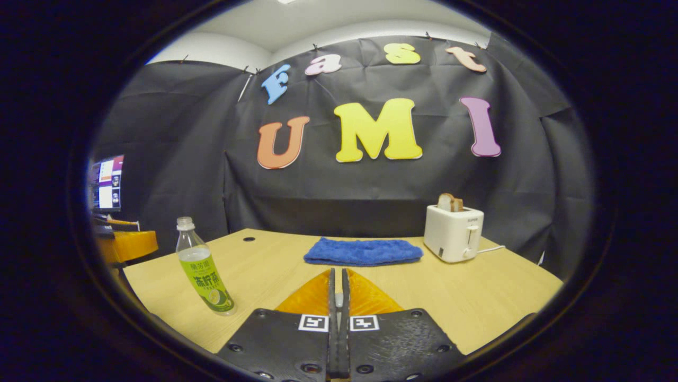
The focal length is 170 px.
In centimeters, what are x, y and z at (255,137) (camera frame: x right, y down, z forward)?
(-48.7, -36.5, 83.7)

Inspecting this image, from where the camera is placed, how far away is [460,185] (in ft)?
1.774

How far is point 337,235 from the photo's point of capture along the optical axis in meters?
0.706

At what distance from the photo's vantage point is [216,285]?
17.4 centimetres

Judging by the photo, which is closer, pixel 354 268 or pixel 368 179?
pixel 354 268

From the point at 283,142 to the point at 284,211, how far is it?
38.7cm

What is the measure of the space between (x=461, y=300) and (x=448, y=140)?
0.608 m

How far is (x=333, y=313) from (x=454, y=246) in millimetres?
431

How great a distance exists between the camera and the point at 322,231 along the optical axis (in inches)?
28.37

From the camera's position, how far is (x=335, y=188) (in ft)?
2.273

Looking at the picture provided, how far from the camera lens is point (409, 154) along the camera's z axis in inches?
23.96

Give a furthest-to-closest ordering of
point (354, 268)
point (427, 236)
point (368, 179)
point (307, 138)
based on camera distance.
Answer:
point (307, 138) > point (368, 179) > point (427, 236) > point (354, 268)

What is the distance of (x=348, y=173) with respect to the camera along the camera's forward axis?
681 mm

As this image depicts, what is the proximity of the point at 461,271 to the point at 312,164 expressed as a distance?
711mm

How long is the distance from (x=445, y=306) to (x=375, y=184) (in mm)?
528

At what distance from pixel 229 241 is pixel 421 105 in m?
1.055

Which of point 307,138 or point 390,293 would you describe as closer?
point 390,293

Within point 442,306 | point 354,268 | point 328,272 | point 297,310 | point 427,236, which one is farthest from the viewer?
point 427,236

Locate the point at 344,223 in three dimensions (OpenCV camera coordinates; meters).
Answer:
(0.015, 0.137, 0.690)

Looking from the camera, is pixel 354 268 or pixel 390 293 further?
pixel 354 268

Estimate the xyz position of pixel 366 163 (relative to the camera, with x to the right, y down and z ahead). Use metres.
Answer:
(0.101, -0.137, 0.663)

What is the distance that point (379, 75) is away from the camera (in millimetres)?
640

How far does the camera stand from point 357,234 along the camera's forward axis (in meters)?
0.686
